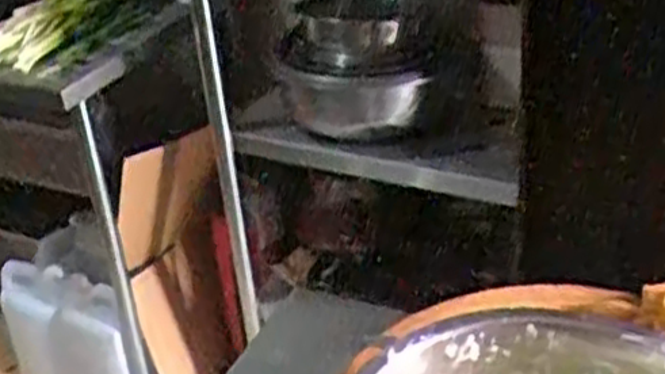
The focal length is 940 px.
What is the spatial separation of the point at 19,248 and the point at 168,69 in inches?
25.48

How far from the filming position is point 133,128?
1.691 m

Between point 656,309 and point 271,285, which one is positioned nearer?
point 656,309

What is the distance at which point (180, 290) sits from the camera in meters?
1.921

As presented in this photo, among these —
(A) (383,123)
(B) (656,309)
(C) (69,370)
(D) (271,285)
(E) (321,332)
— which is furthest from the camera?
(C) (69,370)

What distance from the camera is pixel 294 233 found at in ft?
5.838

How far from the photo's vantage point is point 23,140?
179.2 centimetres

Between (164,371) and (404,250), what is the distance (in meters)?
0.634

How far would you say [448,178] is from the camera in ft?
4.905

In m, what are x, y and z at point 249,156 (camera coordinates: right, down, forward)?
(-0.147, -0.054, 1.657)

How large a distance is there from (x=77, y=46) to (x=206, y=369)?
77.5 cm

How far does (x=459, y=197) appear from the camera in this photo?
1530 mm

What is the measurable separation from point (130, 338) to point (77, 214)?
0.293 meters

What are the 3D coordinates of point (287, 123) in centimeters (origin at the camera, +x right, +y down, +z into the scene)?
(-7.5, -10.6, 157.2)

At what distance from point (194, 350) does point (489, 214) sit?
2.509 ft

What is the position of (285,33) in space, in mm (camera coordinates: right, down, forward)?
(-75, -245, 1480)

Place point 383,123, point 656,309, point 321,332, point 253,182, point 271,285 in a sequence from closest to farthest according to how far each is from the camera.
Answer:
point 656,309 → point 321,332 → point 383,123 → point 253,182 → point 271,285

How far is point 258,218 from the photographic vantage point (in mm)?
1769

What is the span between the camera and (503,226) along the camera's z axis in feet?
5.095

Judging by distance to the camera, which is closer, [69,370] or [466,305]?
[466,305]

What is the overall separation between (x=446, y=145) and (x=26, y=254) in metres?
1.015

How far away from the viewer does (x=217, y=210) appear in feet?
5.834

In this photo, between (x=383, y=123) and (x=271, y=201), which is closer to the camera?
(x=383, y=123)
